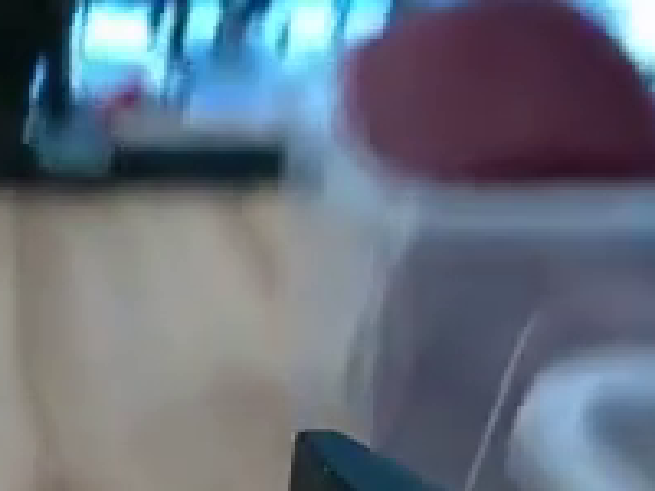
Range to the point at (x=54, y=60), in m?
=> 0.732
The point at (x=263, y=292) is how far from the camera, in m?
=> 0.642
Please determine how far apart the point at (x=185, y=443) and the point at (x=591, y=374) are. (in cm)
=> 25.1
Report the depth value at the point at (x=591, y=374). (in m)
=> 0.270
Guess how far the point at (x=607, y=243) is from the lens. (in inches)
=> 15.1
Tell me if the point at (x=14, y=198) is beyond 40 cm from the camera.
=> yep
